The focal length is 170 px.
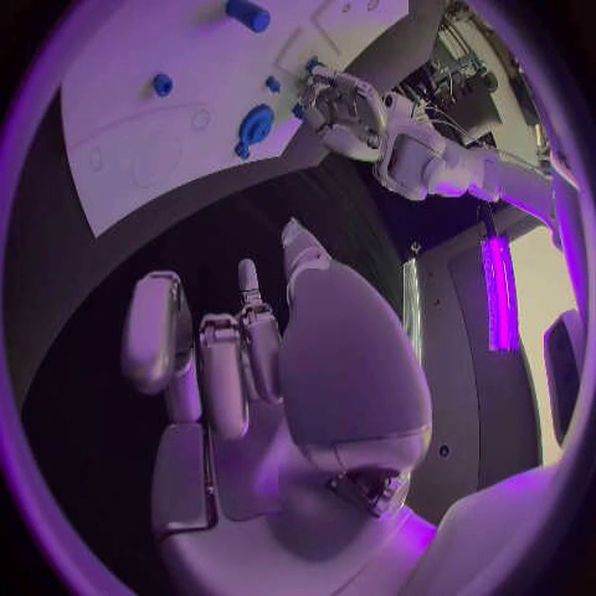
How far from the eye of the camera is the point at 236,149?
22.2 centimetres

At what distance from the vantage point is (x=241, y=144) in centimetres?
21.7

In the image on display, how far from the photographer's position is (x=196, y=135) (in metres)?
0.144

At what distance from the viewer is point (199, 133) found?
0.144 meters

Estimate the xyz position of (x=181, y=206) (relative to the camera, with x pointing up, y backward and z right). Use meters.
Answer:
(0.128, -0.236, -0.195)

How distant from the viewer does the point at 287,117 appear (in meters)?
0.242

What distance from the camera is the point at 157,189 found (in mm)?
154

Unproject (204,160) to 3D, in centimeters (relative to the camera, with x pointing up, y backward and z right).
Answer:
(16.0, -19.1, -13.0)

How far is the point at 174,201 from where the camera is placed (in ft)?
0.691

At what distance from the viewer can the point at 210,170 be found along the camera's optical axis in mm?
219

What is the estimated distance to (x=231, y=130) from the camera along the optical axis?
0.600ft

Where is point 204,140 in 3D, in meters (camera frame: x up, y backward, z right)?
(0.162, -0.160, -0.115)
